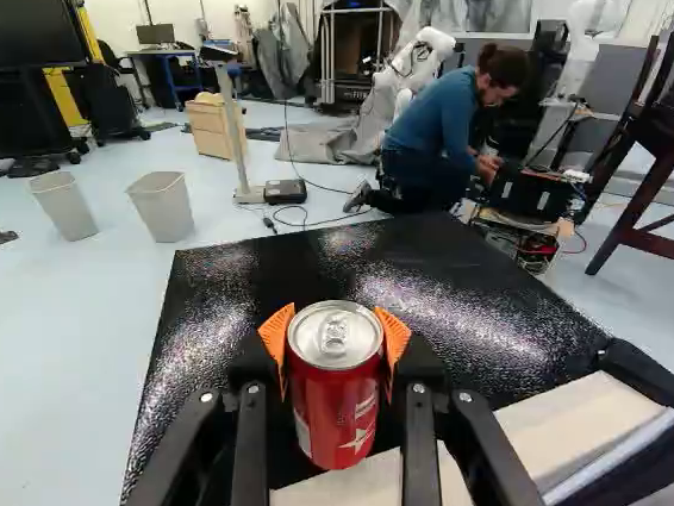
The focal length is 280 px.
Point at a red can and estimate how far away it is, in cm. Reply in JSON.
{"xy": [334, 336], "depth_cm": 16.6}
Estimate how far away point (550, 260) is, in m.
1.442
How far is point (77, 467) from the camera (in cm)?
88.4
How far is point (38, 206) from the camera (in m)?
2.307
